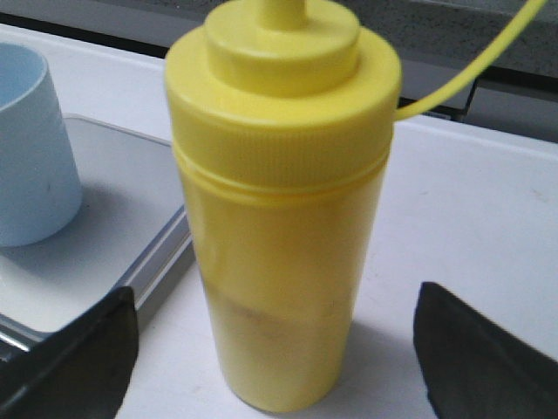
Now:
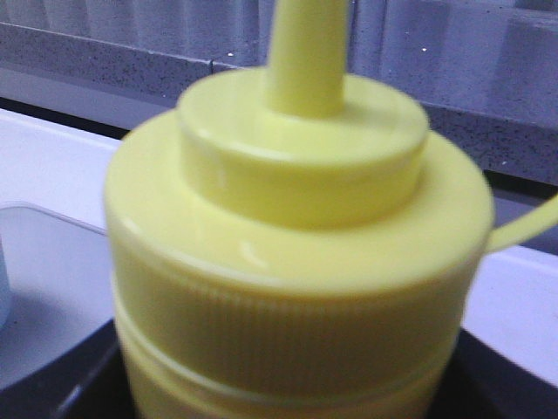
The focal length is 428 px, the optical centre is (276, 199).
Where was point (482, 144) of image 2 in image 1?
[477, 38]
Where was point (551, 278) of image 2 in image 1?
[534, 160]
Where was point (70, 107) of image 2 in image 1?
[92, 25]
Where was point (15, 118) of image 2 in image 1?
[43, 39]
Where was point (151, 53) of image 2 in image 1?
out of view
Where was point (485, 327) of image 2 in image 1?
[468, 202]
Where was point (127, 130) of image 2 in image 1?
[148, 45]
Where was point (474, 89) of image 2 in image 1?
out of view
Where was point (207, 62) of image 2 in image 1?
out of view
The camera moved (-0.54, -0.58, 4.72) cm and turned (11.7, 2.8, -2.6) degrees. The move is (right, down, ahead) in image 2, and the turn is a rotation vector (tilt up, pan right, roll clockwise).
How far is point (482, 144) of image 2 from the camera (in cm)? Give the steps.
In image 1: (477, 38)
Lens distortion: small
Corrected for the turn = (477, 38) rotated by (-11.7, -2.8, 2.6) degrees = (447, 142)
Shift in x = 447 - 482 = -35 px
Pixels from centre = 447 - 276 = 171 px
Depth = (focal length * move right - pixels from centre * move ahead) / shift = (428 * (-0.54) - 171 * 4.72) / (-35) = (-231.12 - 807.12) / (-35) = -1038.24 / (-35) = 29.7 cm
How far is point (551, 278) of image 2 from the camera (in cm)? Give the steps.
In image 1: (534, 160)
Lens distortion: small
Corrected for the turn = (534, 160) rotated by (-11.7, -2.8, 2.6) degrees = (507, 259)
Shift in x = 507 - 551 = -44 px
Pixels from centre = 507 - 276 = 231 px
Depth = (focal length * move right - pixels from centre * move ahead) / shift = (428 * (-0.54) - 231 * 4.72) / (-44) = (-231.12 - 1090.32) / (-44) = -1321.44 / (-44) = 30.0 cm
